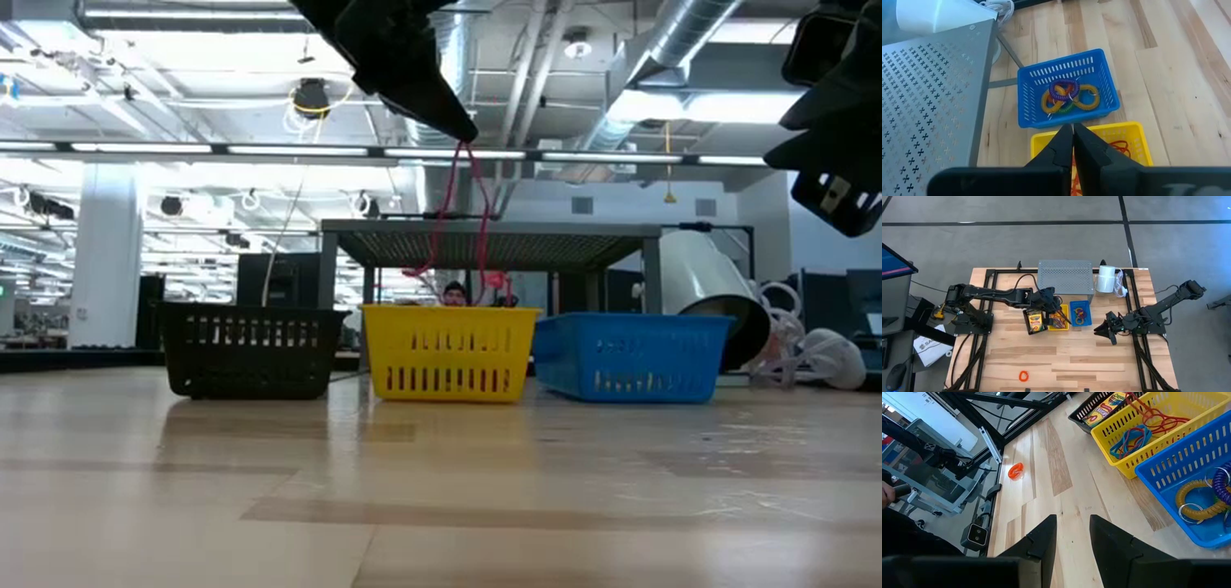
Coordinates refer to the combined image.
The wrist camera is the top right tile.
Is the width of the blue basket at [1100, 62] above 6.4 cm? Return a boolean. true
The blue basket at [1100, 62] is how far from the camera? ~305 mm
